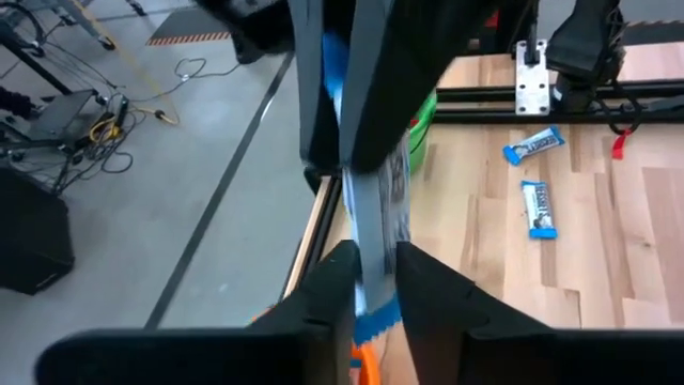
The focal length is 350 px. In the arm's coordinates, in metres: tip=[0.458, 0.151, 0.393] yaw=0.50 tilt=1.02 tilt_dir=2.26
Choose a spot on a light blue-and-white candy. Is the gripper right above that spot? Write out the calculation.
Light blue-and-white candy: pixel (376, 203)
Spot straight below the gripper: (377, 256)
Offset right in the image ~ 0.006 m
Offset up in the image ~ 0.006 m
Image right, in the arm's axes = (cos(yaw), sin(yaw)) = (cos(0.50), sin(0.50)) = (0.878, 0.479)
Image up, in the arm's axes = (-sin(yaw), cos(yaw)) = (-0.479, 0.878)
Move = offset right * image right + offset up * image up = 0.006 * (0.878, 0.479) + 0.006 * (-0.479, 0.878) = (0.002, 0.008) m
Goal = tip + move = (0.458, 0.151) + (0.002, 0.008) = (0.460, 0.159) m
Length of the move = sqrt(0.002**2 + 0.008**2) = 0.008 m
Lined up (within 0.02 m)? 0.008 < 0.02, so yes
